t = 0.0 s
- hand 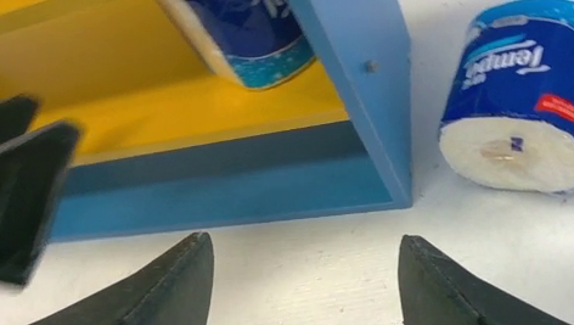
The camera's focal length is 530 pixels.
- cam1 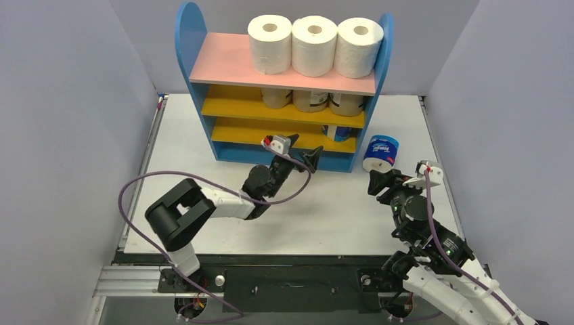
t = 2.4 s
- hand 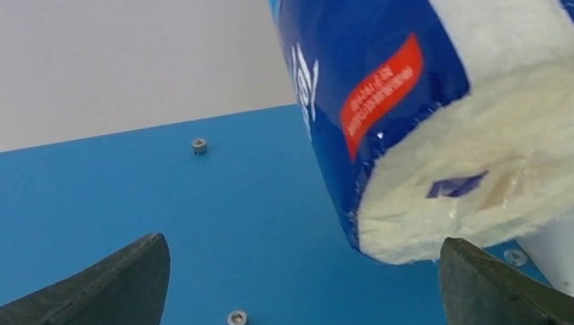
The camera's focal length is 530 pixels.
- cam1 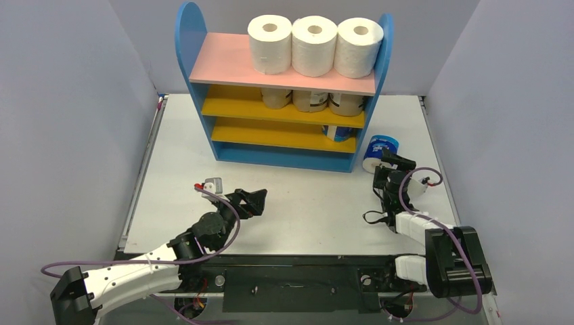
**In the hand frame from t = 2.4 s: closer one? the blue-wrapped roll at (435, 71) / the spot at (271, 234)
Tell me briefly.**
Should be the blue-wrapped roll at (435, 71).

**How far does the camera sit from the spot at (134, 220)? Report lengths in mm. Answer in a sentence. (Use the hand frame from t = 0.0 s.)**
The depth is 554 millimeters.

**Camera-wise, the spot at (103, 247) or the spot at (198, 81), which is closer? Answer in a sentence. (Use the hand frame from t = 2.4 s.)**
The spot at (103, 247) is nearer the lens.

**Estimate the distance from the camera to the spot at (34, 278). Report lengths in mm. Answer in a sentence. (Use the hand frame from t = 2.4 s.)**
It's about 241 millimeters away.

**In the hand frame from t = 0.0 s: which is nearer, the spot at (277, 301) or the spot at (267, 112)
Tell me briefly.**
The spot at (267, 112).

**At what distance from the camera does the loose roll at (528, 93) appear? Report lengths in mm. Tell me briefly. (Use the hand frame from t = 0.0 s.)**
332 millimeters.

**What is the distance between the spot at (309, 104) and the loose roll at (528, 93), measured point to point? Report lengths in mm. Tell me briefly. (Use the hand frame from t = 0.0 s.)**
About 142 millimeters apart.

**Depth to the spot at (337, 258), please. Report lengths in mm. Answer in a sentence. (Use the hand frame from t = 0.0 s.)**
I'd estimate 444 millimeters.

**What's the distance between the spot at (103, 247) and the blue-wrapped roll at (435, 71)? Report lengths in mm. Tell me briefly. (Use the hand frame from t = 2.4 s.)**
Approximately 191 millimeters.

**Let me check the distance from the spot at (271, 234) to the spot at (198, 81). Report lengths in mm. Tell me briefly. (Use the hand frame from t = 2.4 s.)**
326 millimeters

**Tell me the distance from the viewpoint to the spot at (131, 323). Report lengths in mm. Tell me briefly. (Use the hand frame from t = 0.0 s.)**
Depth: 85 millimeters.

